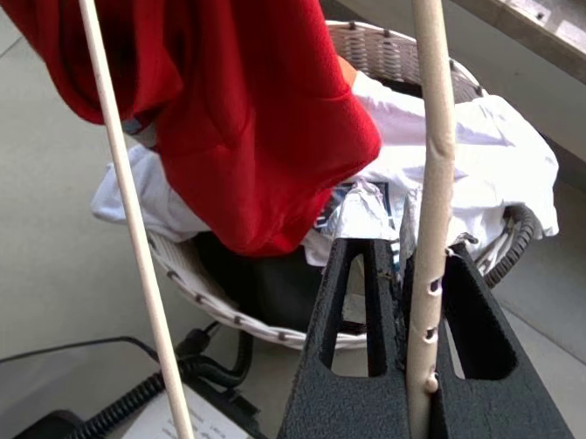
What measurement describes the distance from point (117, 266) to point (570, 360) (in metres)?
0.69

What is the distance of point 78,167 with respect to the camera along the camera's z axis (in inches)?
37.58

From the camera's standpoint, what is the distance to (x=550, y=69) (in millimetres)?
707

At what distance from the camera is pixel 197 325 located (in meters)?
0.86

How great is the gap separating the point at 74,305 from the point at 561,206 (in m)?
0.77

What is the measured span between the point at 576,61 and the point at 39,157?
2.675ft

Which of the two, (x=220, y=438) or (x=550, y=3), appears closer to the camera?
(x=220, y=438)

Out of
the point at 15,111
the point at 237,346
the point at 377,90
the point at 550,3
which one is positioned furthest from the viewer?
the point at 15,111

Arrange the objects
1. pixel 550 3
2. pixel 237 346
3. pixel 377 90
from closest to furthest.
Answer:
pixel 377 90, pixel 550 3, pixel 237 346

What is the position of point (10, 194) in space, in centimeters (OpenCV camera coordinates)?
(-44.4, -4.0, 94.6)

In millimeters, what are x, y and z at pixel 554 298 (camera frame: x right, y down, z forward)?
(397, 119, 834)

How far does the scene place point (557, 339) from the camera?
81.6cm

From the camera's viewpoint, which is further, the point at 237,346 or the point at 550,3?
the point at 237,346

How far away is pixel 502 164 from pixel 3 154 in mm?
802

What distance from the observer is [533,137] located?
1.735 feet

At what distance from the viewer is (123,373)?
1.960 feet

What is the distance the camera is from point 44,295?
890 millimetres

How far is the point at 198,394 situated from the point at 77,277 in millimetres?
392

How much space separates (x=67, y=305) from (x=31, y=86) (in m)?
0.39

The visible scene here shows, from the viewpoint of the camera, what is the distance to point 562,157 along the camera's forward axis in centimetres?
84.8

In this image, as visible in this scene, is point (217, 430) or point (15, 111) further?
point (15, 111)

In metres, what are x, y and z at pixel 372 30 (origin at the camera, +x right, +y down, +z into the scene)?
(0.086, -0.203, 0.608)

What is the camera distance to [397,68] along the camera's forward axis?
2.082 feet
